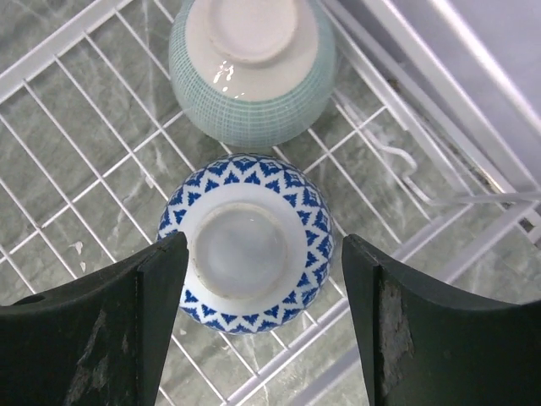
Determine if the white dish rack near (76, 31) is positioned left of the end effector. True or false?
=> true
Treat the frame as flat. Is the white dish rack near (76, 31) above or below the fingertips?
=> In the frame, the white dish rack near (76, 31) is above the fingertips.
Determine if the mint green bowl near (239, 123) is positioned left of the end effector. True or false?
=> true
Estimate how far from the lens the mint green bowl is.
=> The depth is 20 centimetres.
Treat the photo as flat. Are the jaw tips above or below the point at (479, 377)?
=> The jaw tips appear above the point at (479, 377) in the photo.
